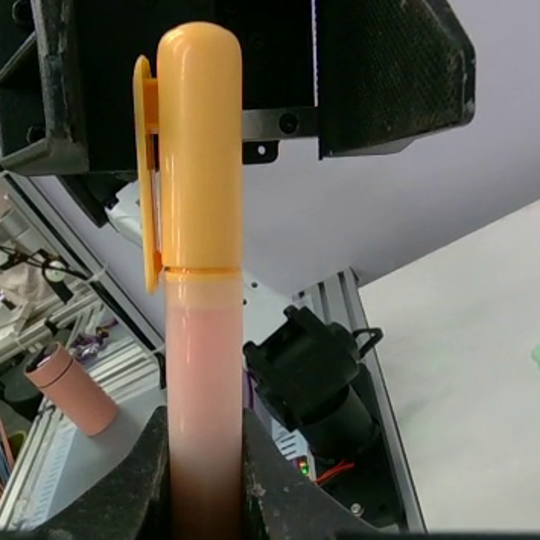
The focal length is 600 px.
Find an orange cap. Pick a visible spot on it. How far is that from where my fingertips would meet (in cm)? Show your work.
Where the fingertips would meet: pixel (208, 422), depth ~ 14.9 cm
Orange cap: pixel (190, 105), depth ~ 9.2 cm
Ahead = object depth - fingertip depth = 9.2 - 14.9 = -5.7 cm
Right of the fingertips ~ -0.2 cm
Down from the fingertips ~ -5.7 cm
Straight-line distance = sqrt(ahead**2 + right**2 + down**2) = sqrt((-5.7)**2 + (-0.2)**2 + (-5.7)**2) = 8.1 cm
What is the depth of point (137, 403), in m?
0.86
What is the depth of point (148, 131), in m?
0.10
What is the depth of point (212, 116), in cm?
9.2
